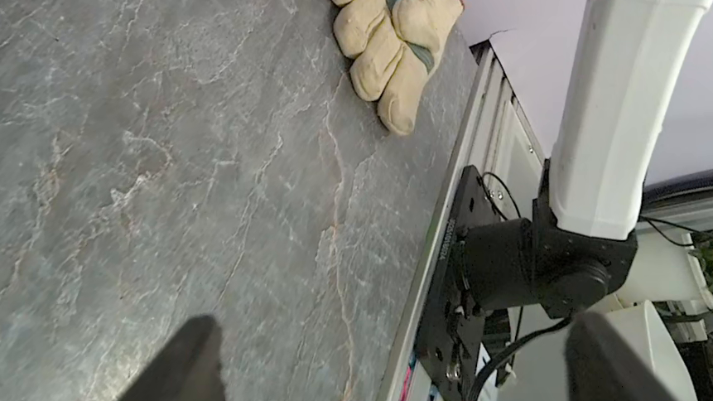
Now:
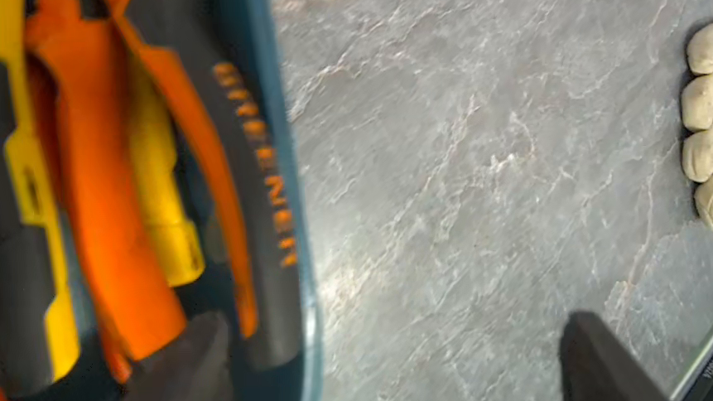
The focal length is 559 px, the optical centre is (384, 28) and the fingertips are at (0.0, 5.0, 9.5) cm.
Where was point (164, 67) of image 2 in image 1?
out of view
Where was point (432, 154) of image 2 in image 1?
[12, 232]
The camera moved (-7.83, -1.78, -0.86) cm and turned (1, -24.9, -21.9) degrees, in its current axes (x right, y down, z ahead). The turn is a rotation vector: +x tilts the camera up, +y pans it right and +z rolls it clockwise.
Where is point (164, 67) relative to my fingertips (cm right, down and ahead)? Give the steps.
In image 1: out of view, so can't triangulate
Estimated depth: about 12.1 cm
Right of the camera = (x - centre x) * depth / focal length = (164 - 384) * 12.1 / 559 = -4.8 cm
Down from the camera = (y - centre y) * depth / focal length = (67 - 28) * 12.1 / 559 = 0.8 cm
Offset = (right, down, depth) - fingertips = (-4.8, 0.8, 12.1) - (0.0, 5.0, 9.5) = (-4.8, -4.2, 2.6) cm
Would closing now pinch that exact spot? no
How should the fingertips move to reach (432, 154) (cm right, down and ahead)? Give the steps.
In image 1: (12, 232)
Lens distortion: small
With the camera's turn undone = (12, 232) rotated by (-1, 24.9, 21.9) degrees = (253, 120)
Parallax in x = 253 - 432 = -179 px
Pixels from centre = 253 - 384 = -131 px
Depth = (focal length * move right - pixels from centre * move ahead) / parallax = (559 * (-7.83) - (-131) * (-0.86)) / (-179) = (-4376.97 - 112.66) / (-179) = -4489.63 / (-179) = 25.1 cm
Right of the camera: about 2.1 cm
Down from the camera: about 5.3 cm
Offset = (right, down, depth) - fingertips = (2.1, 5.3, 25.1) - (0.0, 5.0, 9.5) = (2.1, 0.3, 15.6) cm
Would closing now pinch that exact spot? no
